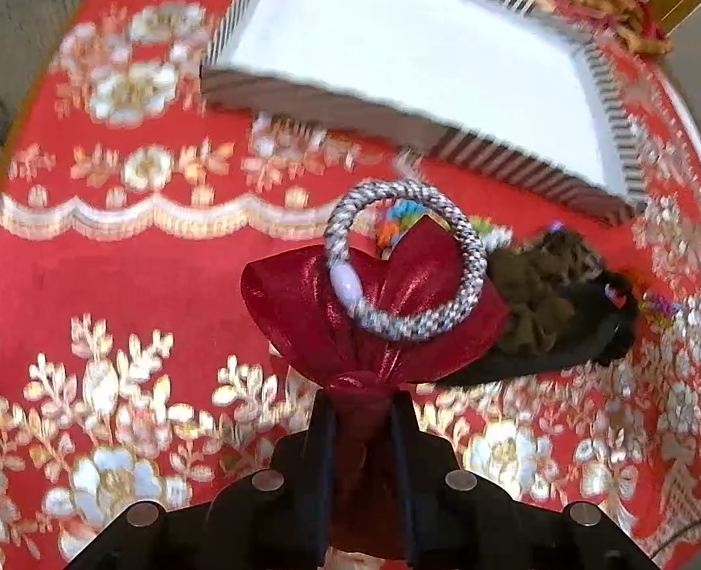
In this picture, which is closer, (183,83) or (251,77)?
(251,77)

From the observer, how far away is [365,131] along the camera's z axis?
0.234 meters

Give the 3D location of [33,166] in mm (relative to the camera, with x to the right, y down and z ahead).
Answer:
(-183, -71, 177)

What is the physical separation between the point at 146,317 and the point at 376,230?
130 mm

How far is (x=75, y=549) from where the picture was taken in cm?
13.8

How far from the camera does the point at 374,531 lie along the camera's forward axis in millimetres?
105

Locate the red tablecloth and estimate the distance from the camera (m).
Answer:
(101, 285), 0.181 m

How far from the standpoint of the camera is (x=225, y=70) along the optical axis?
0.193 m

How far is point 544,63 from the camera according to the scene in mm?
330

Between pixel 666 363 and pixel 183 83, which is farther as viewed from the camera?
pixel 666 363

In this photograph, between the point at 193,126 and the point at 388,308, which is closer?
the point at 388,308

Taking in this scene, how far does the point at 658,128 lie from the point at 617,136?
18.3cm

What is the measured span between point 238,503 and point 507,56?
0.389 metres

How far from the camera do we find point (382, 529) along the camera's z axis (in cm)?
10.4

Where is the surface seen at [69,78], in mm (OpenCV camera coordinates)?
(-186, -140, 198)

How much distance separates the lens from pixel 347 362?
11.8cm

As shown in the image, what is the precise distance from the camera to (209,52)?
0.194m

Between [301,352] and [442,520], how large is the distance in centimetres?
6.6
